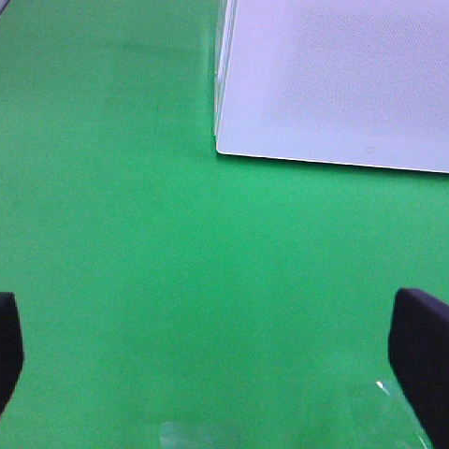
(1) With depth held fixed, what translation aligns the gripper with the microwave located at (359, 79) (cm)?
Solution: 14.8 cm to the right, 2.6 cm up
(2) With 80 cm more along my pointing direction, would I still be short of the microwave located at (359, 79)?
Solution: no
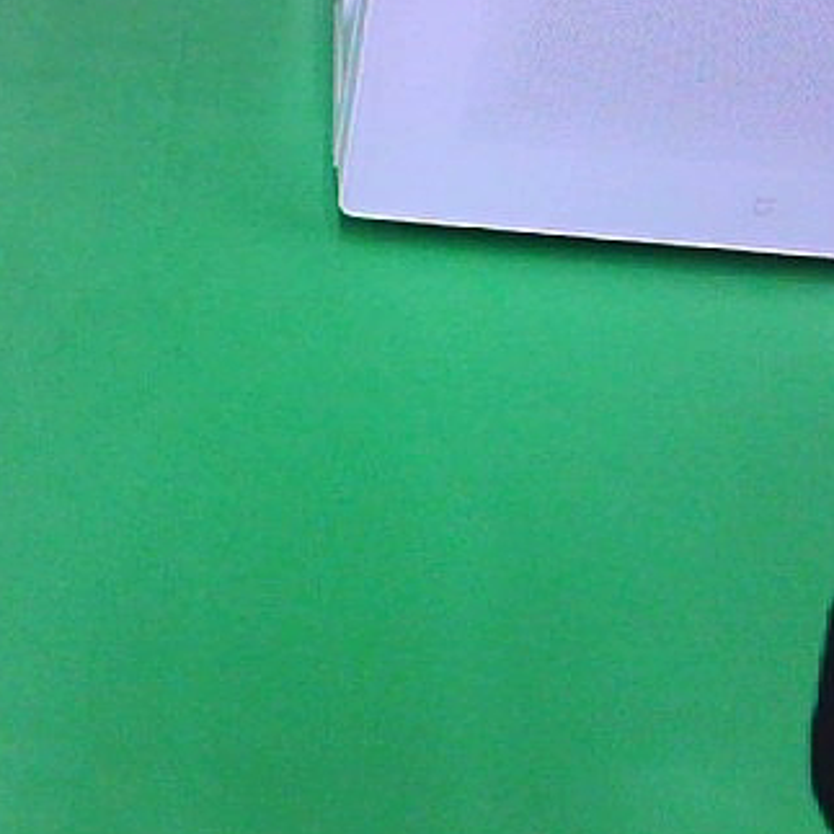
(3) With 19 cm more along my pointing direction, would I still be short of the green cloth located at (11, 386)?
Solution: yes
